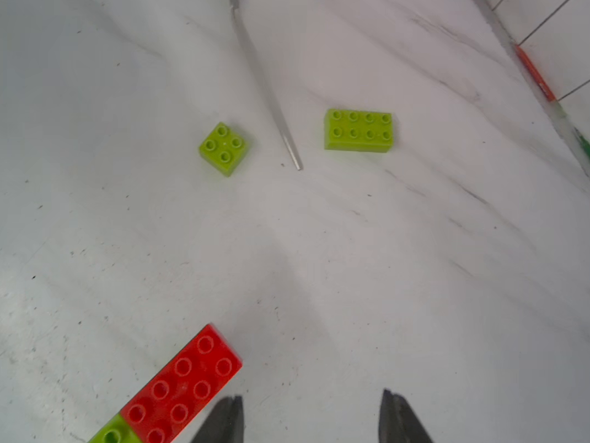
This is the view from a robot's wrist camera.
Exercise: find the lateral displacement from the fingertips to the small lime brick at (x=223, y=148).
3.1 inches left

How far ahead along the tool axis is the small lime brick at (x=223, y=148) from the TCP?
9.8 inches

